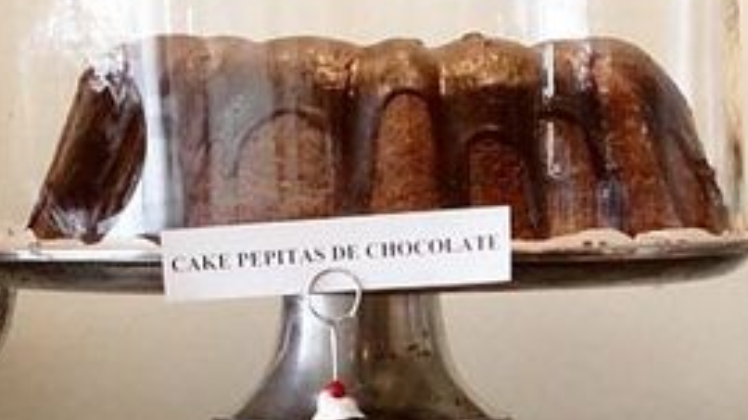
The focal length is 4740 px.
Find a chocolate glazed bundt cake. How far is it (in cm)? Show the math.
Position in the image: (379, 134)
Edge pixels: (62, 134), (699, 140)
Size in the image = √((699 - 62)² + (140 - 134)²) = 637 px
Real size ≈ 22.7 cm
Depth = focal length × real size / size in the image = 4740 × 22.7 / 637 = 168.9 cm
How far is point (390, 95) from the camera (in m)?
1.680
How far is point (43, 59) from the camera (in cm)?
176.0
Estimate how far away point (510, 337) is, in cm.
194.3
